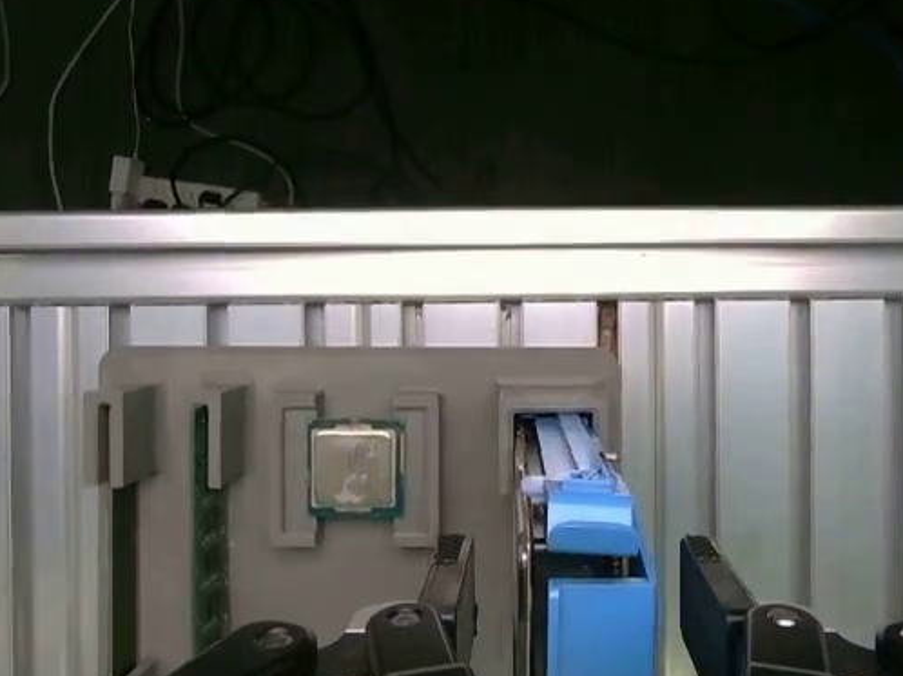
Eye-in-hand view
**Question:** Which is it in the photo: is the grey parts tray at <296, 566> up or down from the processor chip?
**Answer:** Down

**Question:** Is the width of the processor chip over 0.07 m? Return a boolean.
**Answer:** False

